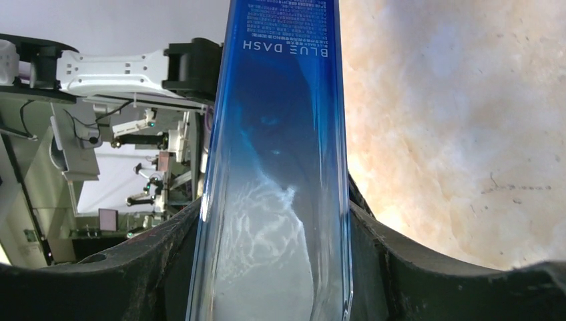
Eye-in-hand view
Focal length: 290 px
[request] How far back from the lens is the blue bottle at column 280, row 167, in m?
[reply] Approximately 0.118 m.
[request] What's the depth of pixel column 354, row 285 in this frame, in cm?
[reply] Depth: 10.9 cm.
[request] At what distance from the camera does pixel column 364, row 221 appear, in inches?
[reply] Maybe 4.2 in.
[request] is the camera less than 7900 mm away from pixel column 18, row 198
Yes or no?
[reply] Yes
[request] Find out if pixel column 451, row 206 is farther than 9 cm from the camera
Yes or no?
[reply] Yes
